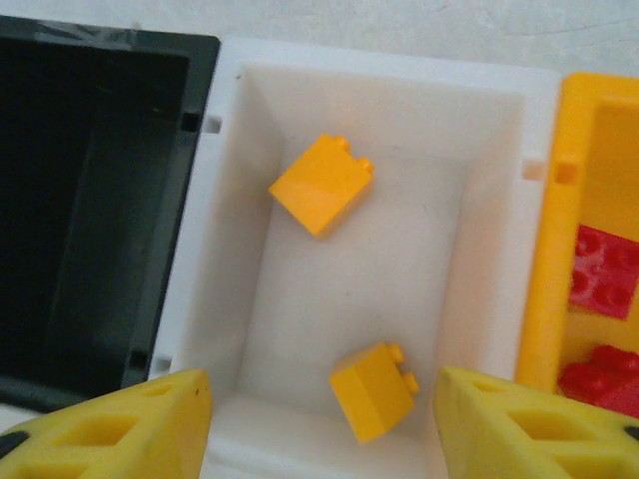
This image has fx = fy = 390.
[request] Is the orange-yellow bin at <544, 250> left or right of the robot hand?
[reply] right
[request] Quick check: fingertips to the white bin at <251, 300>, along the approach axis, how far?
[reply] 104 mm
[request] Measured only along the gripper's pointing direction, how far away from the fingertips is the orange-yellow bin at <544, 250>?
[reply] 41 mm
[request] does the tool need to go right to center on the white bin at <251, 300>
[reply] nope
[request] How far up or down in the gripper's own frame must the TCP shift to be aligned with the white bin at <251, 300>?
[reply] 48 mm down
